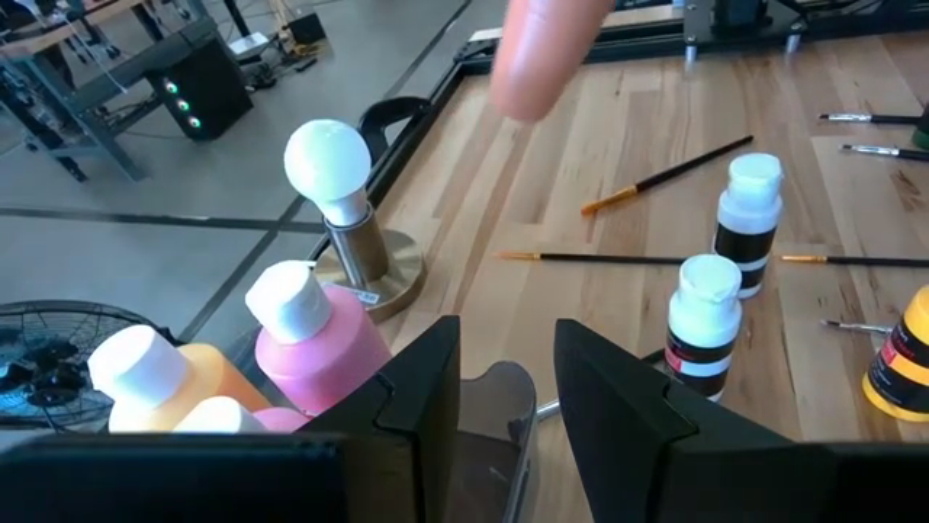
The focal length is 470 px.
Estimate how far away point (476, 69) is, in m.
0.698
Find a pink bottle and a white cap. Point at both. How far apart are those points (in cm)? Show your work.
Pink bottle: pixel (321, 347), depth ~ 19.6 cm
White cap: pixel (288, 304), depth ~ 18.2 cm
Gap across the image ~ 2.1 cm
Depth gap = 19.6 - 18.2 = 1.4 cm
Distance = sqrt(gap across the image**2 + depth gap**2) = sqrt(2.1**2 + 1.4**2) = 2.5 cm
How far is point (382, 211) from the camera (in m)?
0.507
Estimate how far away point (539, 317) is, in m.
0.355
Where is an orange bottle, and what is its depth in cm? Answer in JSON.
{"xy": [156, 378], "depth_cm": 18.4}
